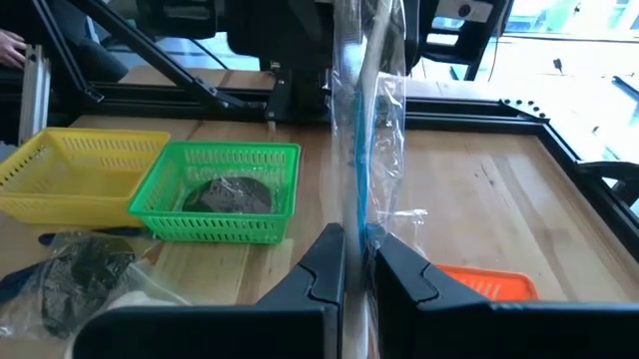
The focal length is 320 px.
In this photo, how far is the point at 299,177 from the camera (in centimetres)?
41.5

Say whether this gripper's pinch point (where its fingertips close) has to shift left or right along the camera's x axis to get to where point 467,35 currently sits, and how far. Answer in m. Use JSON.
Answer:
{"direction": "right", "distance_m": 0.073}

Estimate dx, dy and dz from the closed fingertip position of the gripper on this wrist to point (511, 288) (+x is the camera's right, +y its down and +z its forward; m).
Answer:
(0.138, 0.070, 0.146)

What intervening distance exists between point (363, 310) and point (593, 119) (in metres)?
2.914

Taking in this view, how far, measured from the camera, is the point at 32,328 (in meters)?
0.261

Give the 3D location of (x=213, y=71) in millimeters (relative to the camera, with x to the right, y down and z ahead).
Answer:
(-219, -209, 623)

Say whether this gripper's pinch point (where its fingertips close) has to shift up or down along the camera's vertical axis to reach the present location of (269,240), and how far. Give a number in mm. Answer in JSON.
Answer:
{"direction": "down", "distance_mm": 45}

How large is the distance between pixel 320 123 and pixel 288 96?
0.257 feet

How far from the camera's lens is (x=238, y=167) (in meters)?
0.384

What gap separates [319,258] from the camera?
0.251ft

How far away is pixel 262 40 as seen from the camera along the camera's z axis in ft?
0.490

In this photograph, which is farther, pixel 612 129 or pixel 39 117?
pixel 612 129

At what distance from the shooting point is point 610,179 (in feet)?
1.336

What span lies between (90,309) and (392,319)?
30.0 cm

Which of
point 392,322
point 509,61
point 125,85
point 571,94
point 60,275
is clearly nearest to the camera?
point 392,322

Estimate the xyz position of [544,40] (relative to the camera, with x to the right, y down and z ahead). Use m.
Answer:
(2.048, -1.296, 2.985)

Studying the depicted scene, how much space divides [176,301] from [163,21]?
0.217 meters

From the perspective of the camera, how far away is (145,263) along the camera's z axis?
1.010 ft

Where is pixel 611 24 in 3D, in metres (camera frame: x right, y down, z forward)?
(2.575, -1.392, 2.880)

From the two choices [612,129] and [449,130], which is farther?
[612,129]

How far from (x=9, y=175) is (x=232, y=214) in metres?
0.245

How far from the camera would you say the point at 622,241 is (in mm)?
354

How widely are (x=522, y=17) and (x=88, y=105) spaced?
11.503 feet

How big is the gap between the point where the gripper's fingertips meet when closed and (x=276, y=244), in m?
0.241

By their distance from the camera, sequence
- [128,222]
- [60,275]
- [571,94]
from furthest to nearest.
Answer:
[571,94] → [128,222] → [60,275]

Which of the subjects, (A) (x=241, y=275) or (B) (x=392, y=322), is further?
(A) (x=241, y=275)

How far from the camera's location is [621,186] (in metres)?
0.402
